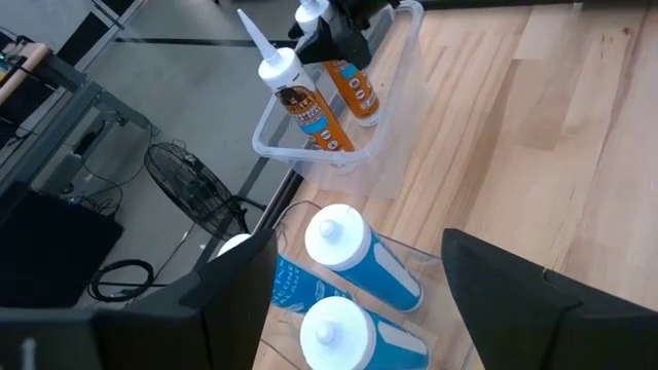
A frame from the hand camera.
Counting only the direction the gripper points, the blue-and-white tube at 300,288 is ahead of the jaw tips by 164 mm.
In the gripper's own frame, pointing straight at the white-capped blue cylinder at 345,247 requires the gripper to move down.
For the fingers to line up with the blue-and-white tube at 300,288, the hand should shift 40 mm left.
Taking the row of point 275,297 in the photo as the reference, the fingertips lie above it.
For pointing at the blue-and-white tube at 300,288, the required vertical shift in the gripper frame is down.
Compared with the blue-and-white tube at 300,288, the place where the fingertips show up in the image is higher.
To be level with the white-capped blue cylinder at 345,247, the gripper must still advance 109 mm.
